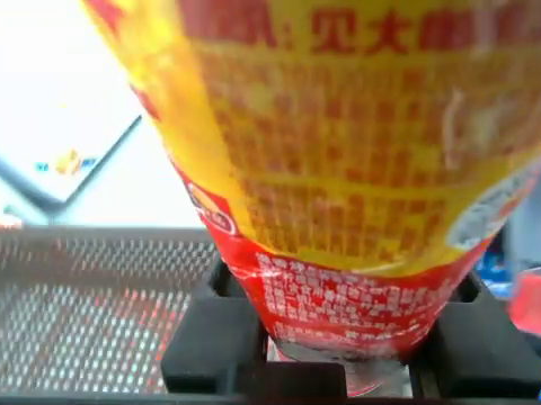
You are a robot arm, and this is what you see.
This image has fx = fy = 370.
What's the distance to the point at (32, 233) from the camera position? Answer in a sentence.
The estimated depth of the point at (32, 233) from the camera is 40.4 centimeters.
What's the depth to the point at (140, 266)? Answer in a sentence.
The estimated depth of the point at (140, 266) from the camera is 38.2 centimeters.
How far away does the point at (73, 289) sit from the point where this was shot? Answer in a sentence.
As far as I can tell, the point at (73, 289) is 42.6 centimeters from the camera.
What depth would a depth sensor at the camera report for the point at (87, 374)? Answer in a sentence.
The point at (87, 374) appears at a camera distance of 36.3 centimeters.
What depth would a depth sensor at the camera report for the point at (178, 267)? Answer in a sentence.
The photo places the point at (178, 267) at a depth of 36.8 centimeters.
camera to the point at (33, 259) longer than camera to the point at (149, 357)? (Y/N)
Y
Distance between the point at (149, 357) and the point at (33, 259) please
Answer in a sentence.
The distance from the point at (149, 357) to the point at (33, 259) is 17.5 centimeters.
